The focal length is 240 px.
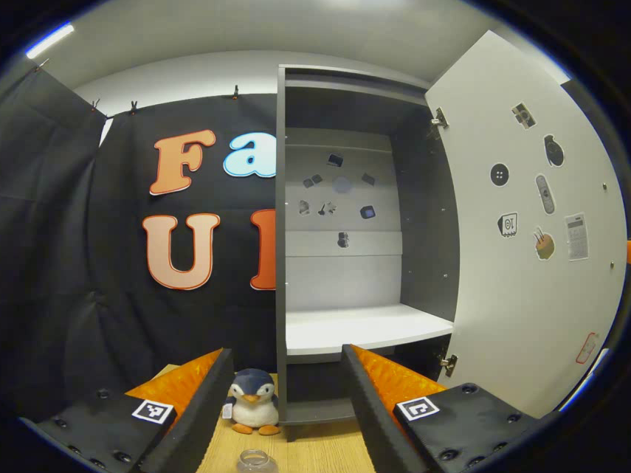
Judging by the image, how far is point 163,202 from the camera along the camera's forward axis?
29.92 inches

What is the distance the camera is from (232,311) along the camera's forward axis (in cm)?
74.0

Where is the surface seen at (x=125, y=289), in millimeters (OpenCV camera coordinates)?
(-761, 243, 702)

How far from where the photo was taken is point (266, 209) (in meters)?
0.806

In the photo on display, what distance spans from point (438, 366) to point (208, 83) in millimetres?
1559

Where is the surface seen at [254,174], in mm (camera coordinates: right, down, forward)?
(-219, -264, 827)

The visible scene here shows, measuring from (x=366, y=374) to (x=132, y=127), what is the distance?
1300 millimetres

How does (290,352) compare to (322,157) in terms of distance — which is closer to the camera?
(290,352)

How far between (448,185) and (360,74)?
1.141 ft

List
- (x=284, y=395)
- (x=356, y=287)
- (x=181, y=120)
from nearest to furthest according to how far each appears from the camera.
(x=284, y=395), (x=356, y=287), (x=181, y=120)

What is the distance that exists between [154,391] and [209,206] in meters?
0.805

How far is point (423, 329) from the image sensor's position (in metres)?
0.399

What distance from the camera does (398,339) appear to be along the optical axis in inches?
14.41

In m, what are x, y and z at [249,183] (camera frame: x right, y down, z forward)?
(-0.238, -0.223, 0.817)

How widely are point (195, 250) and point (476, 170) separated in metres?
0.844

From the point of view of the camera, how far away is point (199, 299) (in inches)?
28.60

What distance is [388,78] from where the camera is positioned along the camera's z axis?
42.9 centimetres

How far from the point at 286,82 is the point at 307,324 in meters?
0.605

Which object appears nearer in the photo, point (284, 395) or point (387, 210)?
point (284, 395)

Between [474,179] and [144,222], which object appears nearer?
[474,179]

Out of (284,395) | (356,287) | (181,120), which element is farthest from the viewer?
(181,120)

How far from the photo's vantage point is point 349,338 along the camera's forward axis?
1.285 feet

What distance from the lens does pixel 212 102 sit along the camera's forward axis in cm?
85.4
